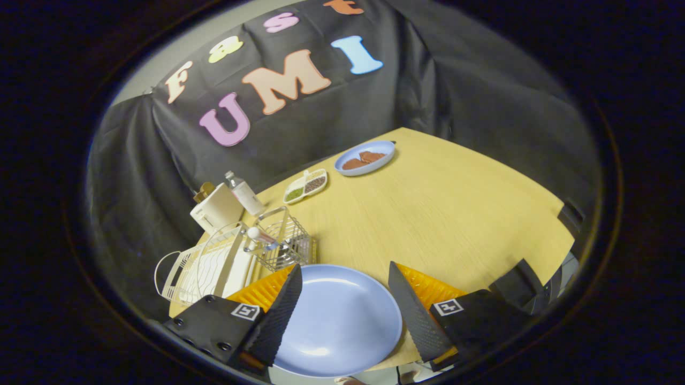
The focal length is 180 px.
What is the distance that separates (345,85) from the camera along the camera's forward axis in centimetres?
64.5

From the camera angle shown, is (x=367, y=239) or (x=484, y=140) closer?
(x=367, y=239)

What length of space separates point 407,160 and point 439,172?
12.1 cm

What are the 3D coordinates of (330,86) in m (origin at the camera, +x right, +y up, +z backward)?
(-0.072, 0.603, -0.647)

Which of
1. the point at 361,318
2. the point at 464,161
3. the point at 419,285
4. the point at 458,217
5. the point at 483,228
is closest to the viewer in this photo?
the point at 419,285

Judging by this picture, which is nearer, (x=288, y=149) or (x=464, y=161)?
(x=464, y=161)

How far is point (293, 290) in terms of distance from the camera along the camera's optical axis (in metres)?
0.109

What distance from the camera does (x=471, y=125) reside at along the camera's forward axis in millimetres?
635

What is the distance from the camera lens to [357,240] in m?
0.298

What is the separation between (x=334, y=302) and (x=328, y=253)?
0.363 ft

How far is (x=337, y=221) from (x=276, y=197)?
353 millimetres

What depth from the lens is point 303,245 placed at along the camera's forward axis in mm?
291

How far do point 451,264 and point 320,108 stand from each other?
2.727 feet

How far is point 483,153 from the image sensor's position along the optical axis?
0.666 meters

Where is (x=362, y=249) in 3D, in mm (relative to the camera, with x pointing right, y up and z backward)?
(26, -94, -276)

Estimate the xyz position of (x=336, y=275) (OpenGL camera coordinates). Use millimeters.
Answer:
(-13, -126, -234)

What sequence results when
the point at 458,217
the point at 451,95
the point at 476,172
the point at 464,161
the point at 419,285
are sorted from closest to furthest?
1. the point at 419,285
2. the point at 458,217
3. the point at 476,172
4. the point at 464,161
5. the point at 451,95

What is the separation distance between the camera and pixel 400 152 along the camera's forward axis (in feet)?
1.653

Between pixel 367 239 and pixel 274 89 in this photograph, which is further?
pixel 274 89

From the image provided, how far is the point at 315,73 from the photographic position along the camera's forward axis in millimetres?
599

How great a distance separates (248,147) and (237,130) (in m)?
0.133

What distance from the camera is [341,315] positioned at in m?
0.184

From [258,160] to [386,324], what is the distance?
3.144 feet
